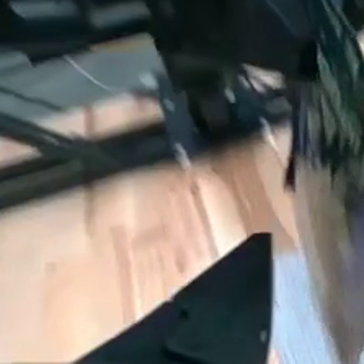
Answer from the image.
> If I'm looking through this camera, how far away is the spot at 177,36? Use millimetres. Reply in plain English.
The z-distance from the camera to the spot at 177,36 is 166 millimetres.
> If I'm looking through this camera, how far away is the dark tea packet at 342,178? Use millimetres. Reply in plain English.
The z-distance from the camera to the dark tea packet at 342,178 is 102 millimetres.
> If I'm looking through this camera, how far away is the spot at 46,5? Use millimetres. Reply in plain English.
The z-distance from the camera to the spot at 46,5 is 185 millimetres.
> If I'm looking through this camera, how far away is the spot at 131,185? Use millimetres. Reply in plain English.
The z-distance from the camera to the spot at 131,185 is 664 millimetres.
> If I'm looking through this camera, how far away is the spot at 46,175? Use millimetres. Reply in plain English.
The z-distance from the camera to the spot at 46,175 is 695 millimetres.
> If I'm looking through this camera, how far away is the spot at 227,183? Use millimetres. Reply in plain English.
The z-distance from the camera to the spot at 227,183 is 618 millimetres.
